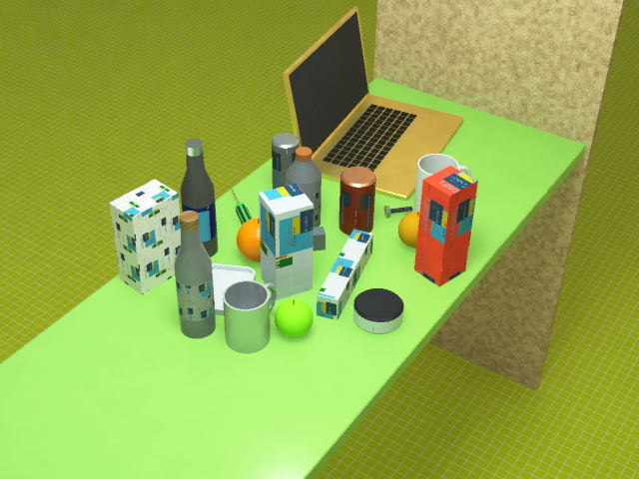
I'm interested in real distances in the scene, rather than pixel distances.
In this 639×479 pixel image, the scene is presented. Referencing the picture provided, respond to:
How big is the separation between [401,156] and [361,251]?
0.385 m

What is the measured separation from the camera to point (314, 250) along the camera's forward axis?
5.842ft

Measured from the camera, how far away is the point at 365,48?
412.5 cm

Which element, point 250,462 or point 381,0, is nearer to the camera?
point 250,462

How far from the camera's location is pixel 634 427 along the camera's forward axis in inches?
96.79

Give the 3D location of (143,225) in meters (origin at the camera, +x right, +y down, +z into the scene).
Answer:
(-0.294, -0.024, 1.598)

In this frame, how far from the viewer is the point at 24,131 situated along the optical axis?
11.649ft

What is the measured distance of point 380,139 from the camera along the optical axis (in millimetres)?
2071

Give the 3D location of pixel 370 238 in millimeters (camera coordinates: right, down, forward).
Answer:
(93, -3, 1738)

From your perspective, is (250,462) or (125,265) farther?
(125,265)

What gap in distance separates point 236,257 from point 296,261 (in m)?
0.168

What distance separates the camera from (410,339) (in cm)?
159.7

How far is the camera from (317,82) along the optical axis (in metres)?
1.983

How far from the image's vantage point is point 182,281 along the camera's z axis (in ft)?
4.988

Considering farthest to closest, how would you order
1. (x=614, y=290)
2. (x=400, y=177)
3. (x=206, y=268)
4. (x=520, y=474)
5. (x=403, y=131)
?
(x=614, y=290) → (x=520, y=474) → (x=403, y=131) → (x=400, y=177) → (x=206, y=268)

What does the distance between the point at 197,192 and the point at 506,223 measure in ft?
1.996

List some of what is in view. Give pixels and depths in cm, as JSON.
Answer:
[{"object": "box", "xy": [445, 225], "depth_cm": 162.0}]

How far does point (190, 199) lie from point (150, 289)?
0.175 metres
